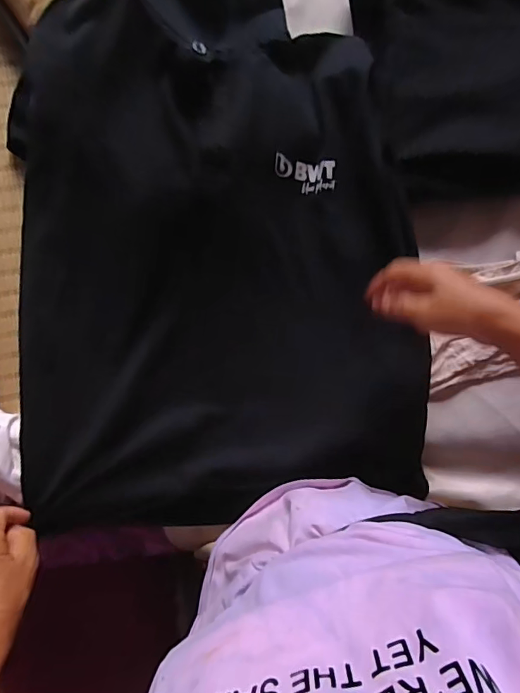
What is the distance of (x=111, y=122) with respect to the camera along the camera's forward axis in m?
0.49

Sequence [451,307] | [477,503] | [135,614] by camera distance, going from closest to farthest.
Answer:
1. [451,307]
2. [477,503]
3. [135,614]

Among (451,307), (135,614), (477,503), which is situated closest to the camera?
(451,307)

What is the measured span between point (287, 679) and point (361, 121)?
49.4cm

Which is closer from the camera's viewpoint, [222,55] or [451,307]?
[451,307]

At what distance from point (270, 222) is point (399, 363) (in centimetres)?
20.6

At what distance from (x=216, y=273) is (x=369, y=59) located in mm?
270

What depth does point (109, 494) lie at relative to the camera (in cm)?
51.2

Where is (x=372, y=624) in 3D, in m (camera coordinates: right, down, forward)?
(0.057, 0.140, 0.215)

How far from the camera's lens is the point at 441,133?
0.49m

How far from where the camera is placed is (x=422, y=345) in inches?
19.37

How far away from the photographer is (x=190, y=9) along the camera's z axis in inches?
19.34

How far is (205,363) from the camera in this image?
0.53 metres

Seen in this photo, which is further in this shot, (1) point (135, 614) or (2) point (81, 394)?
(1) point (135, 614)

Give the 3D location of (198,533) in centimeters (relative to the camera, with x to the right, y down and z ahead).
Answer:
(-7.1, 22.4, 54.3)

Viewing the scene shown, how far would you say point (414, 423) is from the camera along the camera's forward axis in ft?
1.61

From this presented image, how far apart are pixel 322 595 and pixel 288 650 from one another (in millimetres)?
40

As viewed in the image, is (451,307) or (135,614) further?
(135,614)

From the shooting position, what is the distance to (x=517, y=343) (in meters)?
0.32

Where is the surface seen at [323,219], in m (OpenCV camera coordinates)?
(0.074, -0.137, 0.530)

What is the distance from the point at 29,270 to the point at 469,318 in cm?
43.3

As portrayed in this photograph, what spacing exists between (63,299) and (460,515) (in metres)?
0.43

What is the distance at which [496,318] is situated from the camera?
332 millimetres
